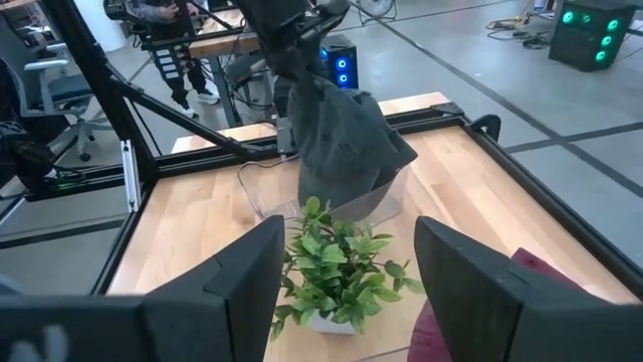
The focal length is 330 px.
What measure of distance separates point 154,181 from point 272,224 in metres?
0.751

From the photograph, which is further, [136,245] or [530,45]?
[530,45]

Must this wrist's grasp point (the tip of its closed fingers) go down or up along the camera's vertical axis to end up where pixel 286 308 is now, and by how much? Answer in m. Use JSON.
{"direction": "down", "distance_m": 0.116}

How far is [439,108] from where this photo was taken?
825mm

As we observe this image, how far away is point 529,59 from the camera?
3.195m

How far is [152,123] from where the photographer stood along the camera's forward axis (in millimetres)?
786

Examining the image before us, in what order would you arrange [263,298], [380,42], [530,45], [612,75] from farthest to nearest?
[380,42] → [530,45] → [612,75] → [263,298]

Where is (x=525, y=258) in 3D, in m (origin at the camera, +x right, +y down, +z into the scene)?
(0.162, 0.061, 0.257)

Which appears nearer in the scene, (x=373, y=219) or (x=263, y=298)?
(x=263, y=298)

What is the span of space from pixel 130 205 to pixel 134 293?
23.1 cm

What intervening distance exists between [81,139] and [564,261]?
3557mm

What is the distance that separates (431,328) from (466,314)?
0.669ft

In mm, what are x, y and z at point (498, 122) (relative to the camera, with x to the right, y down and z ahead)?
(397, -132, 726)

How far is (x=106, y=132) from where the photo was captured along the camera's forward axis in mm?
3130

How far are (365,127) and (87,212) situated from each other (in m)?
2.374

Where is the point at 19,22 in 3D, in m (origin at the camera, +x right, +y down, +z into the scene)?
(-2.507, -1.321, 2.713)

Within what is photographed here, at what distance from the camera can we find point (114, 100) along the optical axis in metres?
0.651

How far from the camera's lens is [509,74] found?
2.995 m

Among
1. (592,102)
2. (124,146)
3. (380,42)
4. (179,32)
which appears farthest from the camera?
(380,42)

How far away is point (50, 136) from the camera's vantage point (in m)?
2.875

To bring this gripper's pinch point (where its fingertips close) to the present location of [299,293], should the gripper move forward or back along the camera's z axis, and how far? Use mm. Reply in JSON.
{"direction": "forward", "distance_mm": 218}

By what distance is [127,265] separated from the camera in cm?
55.7

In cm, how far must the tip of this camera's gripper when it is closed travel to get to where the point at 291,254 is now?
28.3

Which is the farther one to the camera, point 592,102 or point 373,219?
point 592,102

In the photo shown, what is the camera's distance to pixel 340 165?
0.492 meters

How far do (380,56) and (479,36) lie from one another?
50.21 inches

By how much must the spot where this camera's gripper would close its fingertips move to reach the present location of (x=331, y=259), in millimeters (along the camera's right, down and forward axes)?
(-1, 57, 209)
